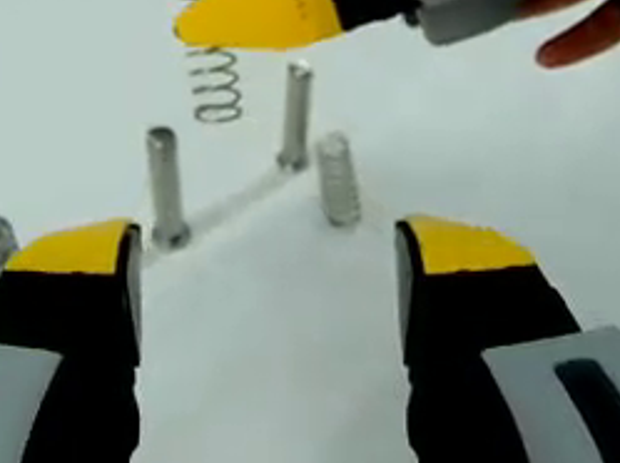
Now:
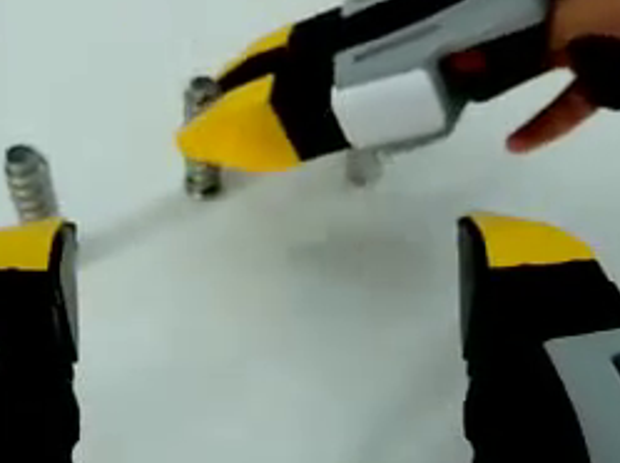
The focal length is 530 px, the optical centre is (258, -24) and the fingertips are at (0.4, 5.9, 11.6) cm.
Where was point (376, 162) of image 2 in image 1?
[351, 199]
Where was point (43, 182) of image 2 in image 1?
[7, 249]
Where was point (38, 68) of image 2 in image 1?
[7, 120]
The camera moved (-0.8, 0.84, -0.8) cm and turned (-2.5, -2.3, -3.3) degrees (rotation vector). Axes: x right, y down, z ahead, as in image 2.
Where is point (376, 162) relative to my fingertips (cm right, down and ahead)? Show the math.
Same point in image 1: (351, 199)
Lens distortion: too large to triangulate
Depth ≈ 23.3 cm
Right of the camera ≈ 5.5 cm
Down from the camera ≈ 8.7 cm
Offset = (right, down, depth) − fingertips = (5.5, 8.7, 23.3) − (0.4, 5.9, 11.6) = (5.1, 2.8, 11.7) cm
Between the fingers? no
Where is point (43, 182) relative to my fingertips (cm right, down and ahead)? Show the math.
Same point in image 1: (7, 249)
Lens distortion: too large to triangulate
Depth ≈ 15.7 cm
Right of the camera ≈ -7.2 cm
Down from the camera ≈ 6.9 cm
Offset = (right, down, depth) − fingertips = (-7.2, 6.9, 15.7) − (0.4, 5.9, 11.6) = (-7.6, 1.0, 4.1) cm
Between the fingers? no
